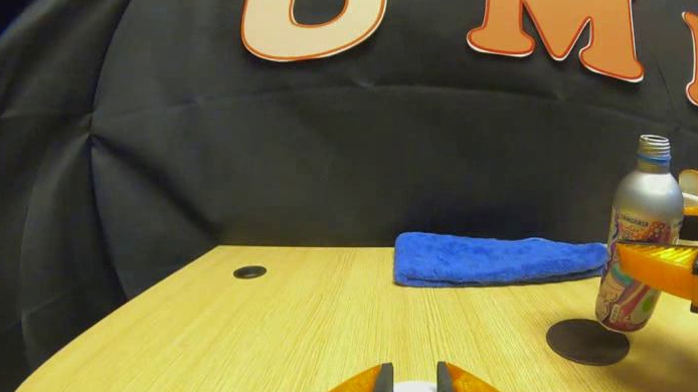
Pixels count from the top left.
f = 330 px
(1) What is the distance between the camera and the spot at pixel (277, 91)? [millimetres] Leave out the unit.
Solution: 575
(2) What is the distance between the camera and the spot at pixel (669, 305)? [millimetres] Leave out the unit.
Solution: 256
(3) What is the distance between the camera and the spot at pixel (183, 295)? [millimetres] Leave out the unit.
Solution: 441
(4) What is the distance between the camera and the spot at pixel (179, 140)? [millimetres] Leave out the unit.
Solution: 596
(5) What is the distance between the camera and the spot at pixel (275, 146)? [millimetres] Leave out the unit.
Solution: 608
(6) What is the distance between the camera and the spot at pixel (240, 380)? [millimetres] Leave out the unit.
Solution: 241
